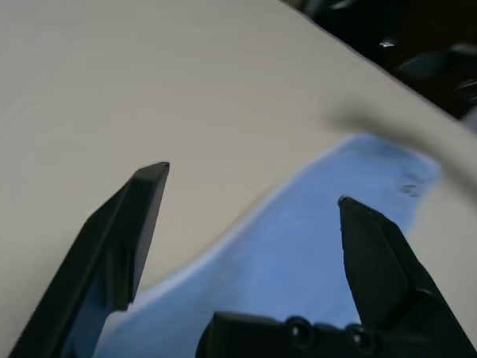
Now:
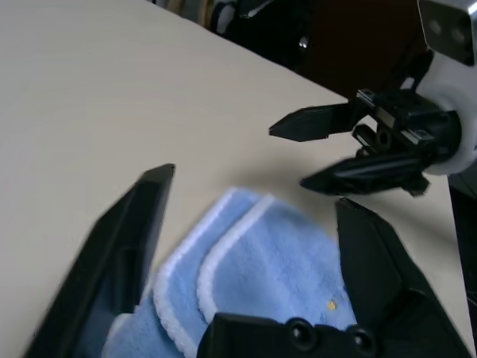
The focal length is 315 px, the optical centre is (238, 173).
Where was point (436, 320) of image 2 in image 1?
on the gripper
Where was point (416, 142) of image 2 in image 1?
out of view
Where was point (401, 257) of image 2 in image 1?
on the gripper
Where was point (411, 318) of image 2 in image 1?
on the gripper
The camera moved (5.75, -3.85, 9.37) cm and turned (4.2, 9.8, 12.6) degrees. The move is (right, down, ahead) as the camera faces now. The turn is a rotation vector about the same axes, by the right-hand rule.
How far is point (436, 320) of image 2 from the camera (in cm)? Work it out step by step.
In image 1: it moves with the camera, so can't triangulate
Depth ~ 7.8 cm
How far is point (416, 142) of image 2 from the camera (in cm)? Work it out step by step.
In image 1: out of view, so can't triangulate
Depth ~ 22.0 cm
